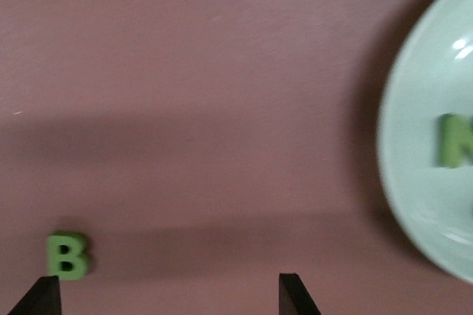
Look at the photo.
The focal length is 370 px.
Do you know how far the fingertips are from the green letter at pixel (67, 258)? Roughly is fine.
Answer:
roughly 10 centimetres
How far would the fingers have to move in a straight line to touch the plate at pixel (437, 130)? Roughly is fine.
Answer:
Around 18 centimetres, I'd say.
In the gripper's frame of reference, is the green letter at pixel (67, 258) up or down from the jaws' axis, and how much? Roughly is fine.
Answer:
Move 2 centimetres down.
